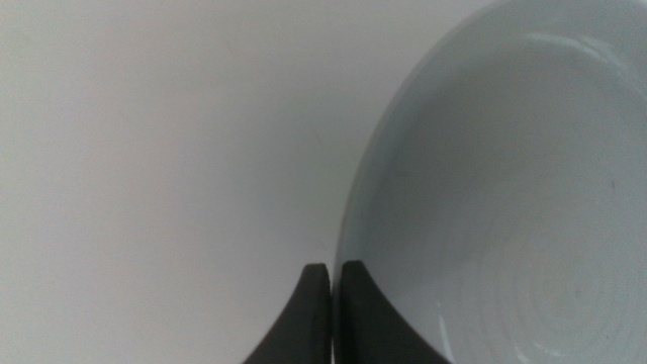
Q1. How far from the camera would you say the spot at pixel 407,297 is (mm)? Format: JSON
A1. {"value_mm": 142}

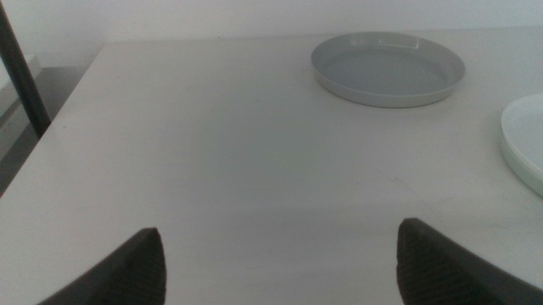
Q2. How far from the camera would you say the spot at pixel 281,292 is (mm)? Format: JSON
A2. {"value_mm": 250}

